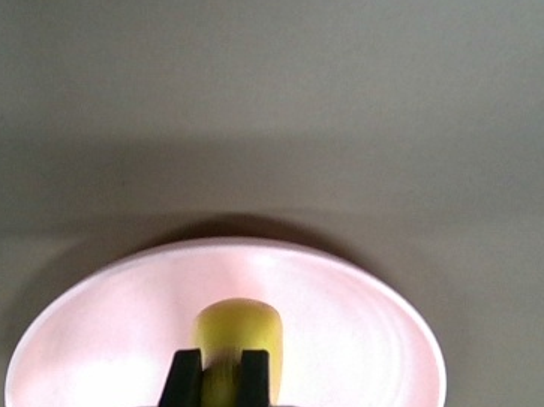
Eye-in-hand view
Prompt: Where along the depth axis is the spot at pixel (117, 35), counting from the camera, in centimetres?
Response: Approximately 19.5 centimetres

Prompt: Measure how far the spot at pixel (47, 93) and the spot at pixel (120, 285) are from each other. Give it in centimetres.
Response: Approximately 8.3 centimetres

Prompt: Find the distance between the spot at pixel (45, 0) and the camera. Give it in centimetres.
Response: Approximately 18.7 centimetres

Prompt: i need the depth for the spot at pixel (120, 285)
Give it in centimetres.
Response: Approximately 23.9 centimetres

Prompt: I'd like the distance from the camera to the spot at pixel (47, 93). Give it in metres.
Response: Approximately 0.205 metres

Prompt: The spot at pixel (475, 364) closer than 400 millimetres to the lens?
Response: Yes

